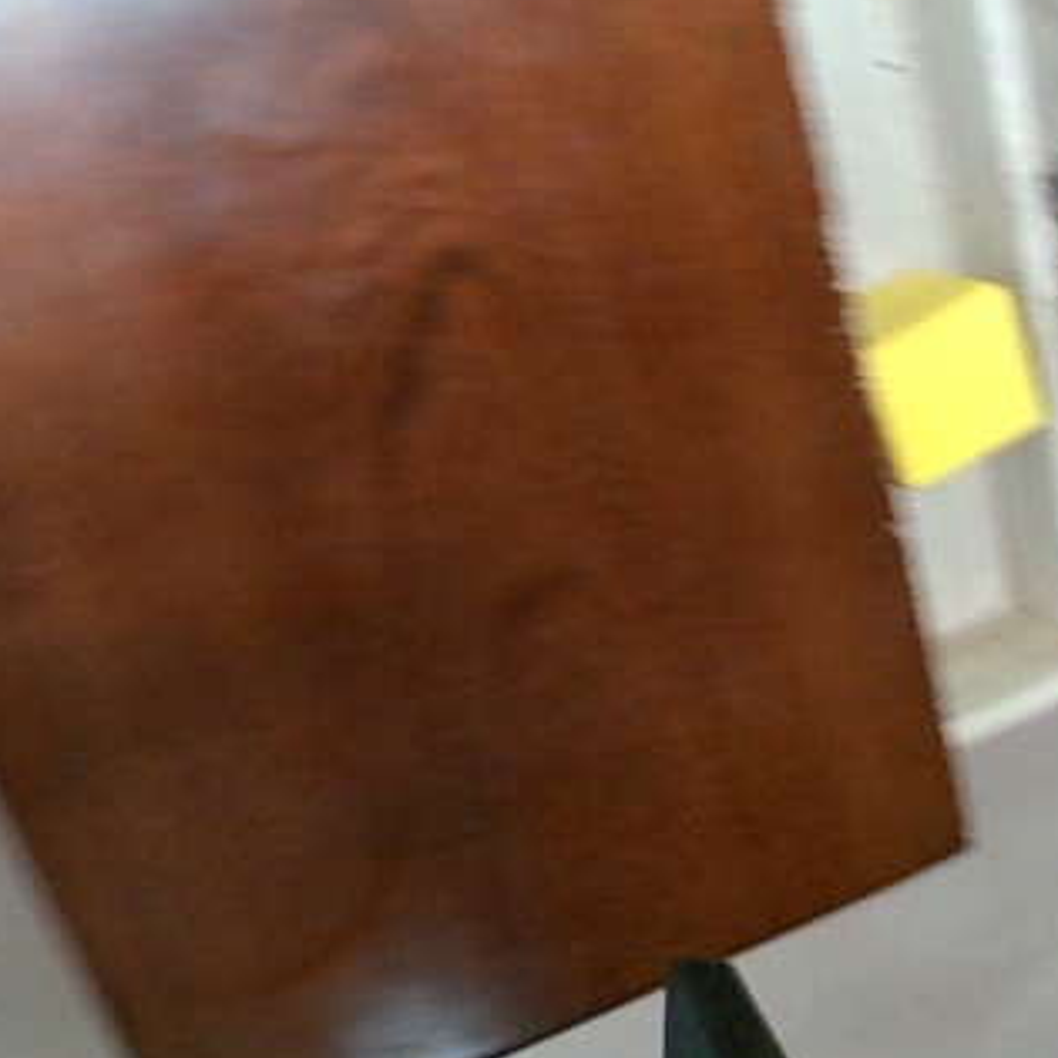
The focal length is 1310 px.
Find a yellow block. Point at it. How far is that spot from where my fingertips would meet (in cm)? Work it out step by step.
Where the fingertips would meet: pixel (284, 990), depth ~ 16.4 cm
Yellow block: pixel (948, 367), depth ~ 41.2 cm
Forward = object depth - fingertip depth = 41.2 - 16.4 = 24.8 cm
Right of the fingertips ~ 19.5 cm
Down from the fingertips ~ -10.4 cm
Total distance = sqrt(forward**2 + right**2 + down**2) = sqrt(24.8**2 + 19.5**2 + (-10.4)**2) = 33.2 cm
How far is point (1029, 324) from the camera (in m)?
0.41
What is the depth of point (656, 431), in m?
0.34
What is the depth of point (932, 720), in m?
0.38
